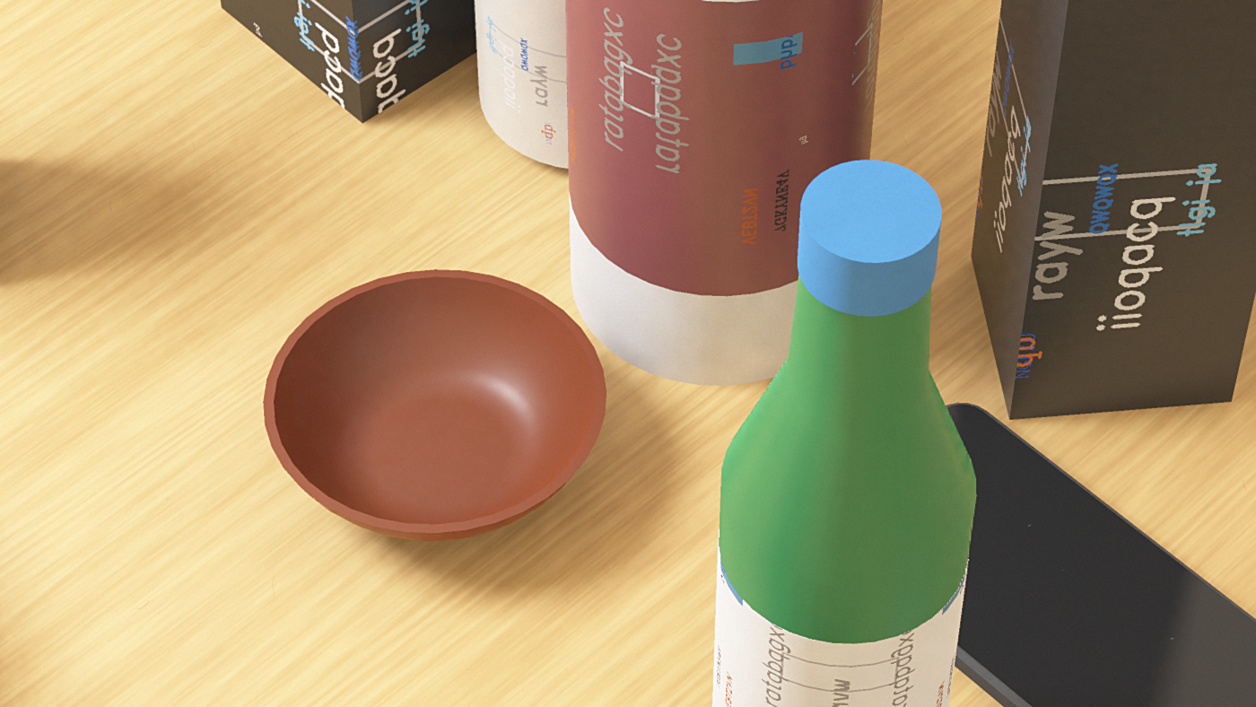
1. Not the length, the width: how wide is the bowl?
a. 163 mm
b. 276 mm
c. 466 mm
d. 97 mm
d
2. What's the distance from my viewpoint to the bottle at (848, 473)?
a. 722 mm
b. 163 mm
c. 343 mm
a
3. I want to know how far the bowl is from the camera.
a. 946 mm
b. 490 mm
a
